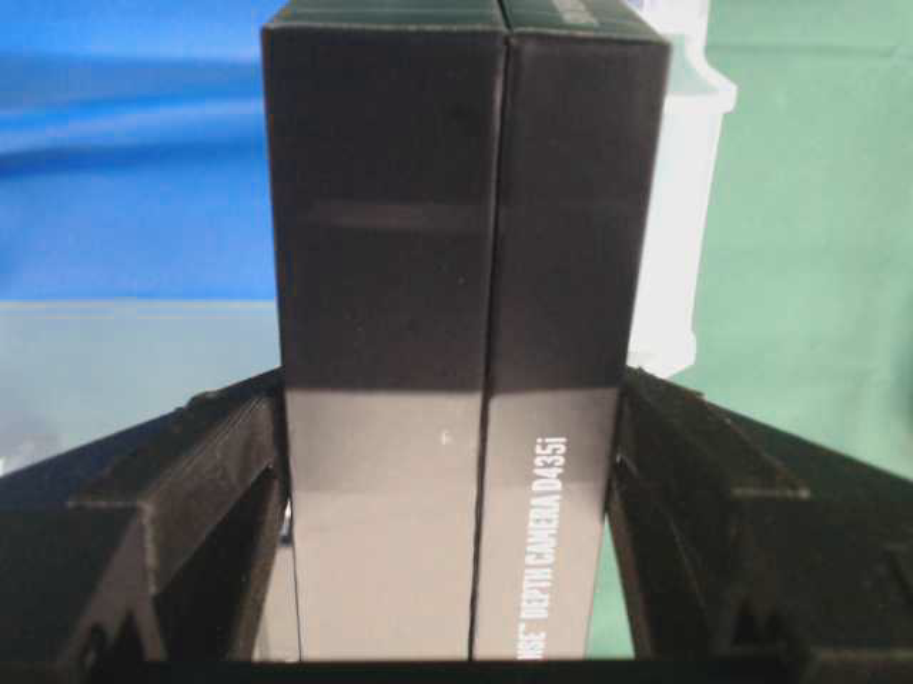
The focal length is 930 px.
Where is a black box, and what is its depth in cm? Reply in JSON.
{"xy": [385, 89], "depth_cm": 10.7}
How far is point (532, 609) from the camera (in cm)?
15.2
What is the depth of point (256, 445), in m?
0.123
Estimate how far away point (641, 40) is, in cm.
10.6
